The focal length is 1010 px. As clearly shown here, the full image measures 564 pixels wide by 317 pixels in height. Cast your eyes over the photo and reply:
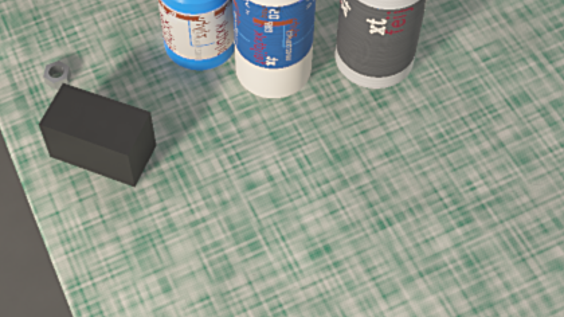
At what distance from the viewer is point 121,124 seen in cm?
71.8

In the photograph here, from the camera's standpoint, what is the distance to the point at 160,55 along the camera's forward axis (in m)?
0.807

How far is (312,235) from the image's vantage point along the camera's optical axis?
0.730m

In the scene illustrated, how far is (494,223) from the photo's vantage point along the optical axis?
0.738 metres

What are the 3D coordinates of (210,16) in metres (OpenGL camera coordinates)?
(-0.053, 0.105, -0.744)

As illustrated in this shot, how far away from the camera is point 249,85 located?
784 millimetres

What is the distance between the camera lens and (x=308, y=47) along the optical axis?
2.474 ft

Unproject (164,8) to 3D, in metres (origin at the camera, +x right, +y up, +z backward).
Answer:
(-0.088, 0.112, -0.748)

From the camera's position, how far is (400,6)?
2.316 ft

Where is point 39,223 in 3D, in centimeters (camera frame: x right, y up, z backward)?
(-17.8, -4.8, -73.1)

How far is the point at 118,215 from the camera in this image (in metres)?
0.735

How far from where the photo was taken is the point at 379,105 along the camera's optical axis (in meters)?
0.786
